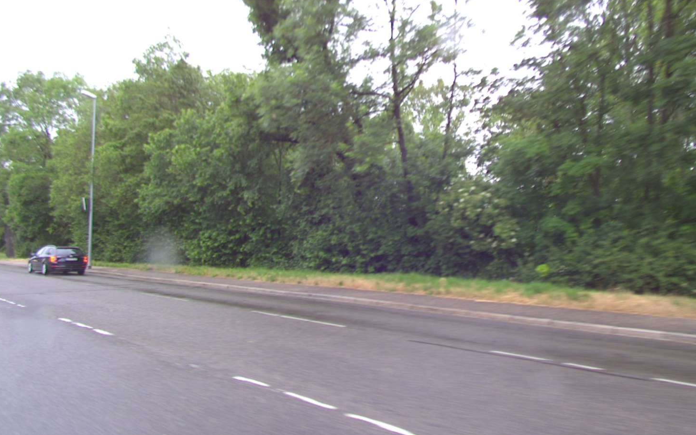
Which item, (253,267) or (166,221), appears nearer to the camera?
(253,267)

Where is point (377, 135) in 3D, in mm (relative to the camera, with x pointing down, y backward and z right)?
(-2454, -14783, 932)

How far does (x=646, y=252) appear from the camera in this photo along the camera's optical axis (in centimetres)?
1188

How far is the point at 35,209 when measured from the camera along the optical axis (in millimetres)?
46920

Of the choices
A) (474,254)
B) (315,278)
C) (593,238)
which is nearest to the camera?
(593,238)

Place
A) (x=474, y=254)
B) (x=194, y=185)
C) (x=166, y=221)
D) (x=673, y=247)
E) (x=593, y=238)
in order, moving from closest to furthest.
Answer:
1. (x=673, y=247)
2. (x=593, y=238)
3. (x=474, y=254)
4. (x=194, y=185)
5. (x=166, y=221)

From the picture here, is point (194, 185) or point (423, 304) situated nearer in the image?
point (423, 304)

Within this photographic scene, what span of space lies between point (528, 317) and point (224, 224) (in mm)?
18014

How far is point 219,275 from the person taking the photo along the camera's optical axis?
74.2 feet

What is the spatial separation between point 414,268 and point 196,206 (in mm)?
13521

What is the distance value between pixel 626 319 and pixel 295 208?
1518 centimetres

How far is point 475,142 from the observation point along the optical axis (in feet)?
67.3

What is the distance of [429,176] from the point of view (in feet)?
60.3

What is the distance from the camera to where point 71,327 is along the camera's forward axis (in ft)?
29.2

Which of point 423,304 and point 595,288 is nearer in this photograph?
point 423,304

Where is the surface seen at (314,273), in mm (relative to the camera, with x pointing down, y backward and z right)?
(2119, -18668, -1300)

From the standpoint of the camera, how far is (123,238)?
108 ft

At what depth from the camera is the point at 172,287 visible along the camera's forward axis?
2019cm

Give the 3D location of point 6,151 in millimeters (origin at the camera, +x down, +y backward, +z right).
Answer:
(-6108, -49017, -32789)

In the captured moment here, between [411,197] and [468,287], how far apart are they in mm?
4964

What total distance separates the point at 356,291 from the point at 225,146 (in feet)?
36.4

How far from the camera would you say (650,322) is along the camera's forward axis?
8930 mm

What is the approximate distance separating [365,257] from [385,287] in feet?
12.5
